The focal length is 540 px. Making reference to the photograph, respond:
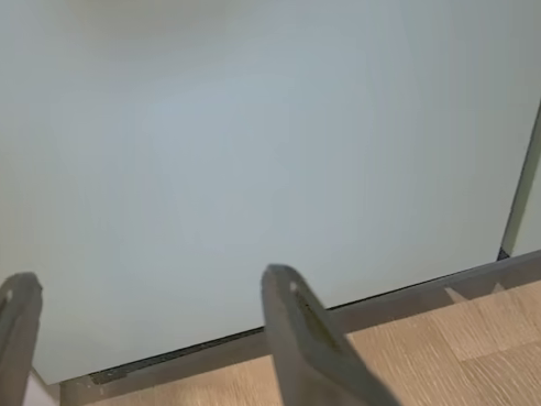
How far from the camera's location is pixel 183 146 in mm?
330

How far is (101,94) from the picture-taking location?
0.289 m

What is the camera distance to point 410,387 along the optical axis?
52.9 centimetres

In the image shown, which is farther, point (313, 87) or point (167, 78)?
point (313, 87)

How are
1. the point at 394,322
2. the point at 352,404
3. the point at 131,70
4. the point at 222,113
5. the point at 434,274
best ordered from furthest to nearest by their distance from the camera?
1. the point at 394,322
2. the point at 434,274
3. the point at 222,113
4. the point at 131,70
5. the point at 352,404

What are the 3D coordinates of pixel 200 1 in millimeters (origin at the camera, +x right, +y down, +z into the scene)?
(-36, -103, 276)

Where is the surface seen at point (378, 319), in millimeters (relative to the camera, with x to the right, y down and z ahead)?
(109, 122, 584)

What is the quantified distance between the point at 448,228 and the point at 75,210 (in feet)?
0.968

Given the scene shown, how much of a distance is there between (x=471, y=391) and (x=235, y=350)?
219 millimetres

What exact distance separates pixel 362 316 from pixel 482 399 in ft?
0.424

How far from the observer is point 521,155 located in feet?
1.416

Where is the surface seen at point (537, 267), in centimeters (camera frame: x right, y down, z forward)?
(27.0, 6.8, 61.5)

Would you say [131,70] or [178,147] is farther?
[178,147]

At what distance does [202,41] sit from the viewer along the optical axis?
11.43 inches

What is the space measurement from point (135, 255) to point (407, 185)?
203 millimetres

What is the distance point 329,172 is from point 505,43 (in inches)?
5.01

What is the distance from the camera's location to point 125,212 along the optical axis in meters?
0.350

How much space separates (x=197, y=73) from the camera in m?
0.302

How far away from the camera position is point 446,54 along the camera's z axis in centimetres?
34.9

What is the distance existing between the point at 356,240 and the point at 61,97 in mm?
255

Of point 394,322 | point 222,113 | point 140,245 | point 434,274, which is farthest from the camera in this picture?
point 394,322

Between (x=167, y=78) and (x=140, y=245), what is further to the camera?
(x=140, y=245)

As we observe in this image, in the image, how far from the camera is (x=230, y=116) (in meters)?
0.327
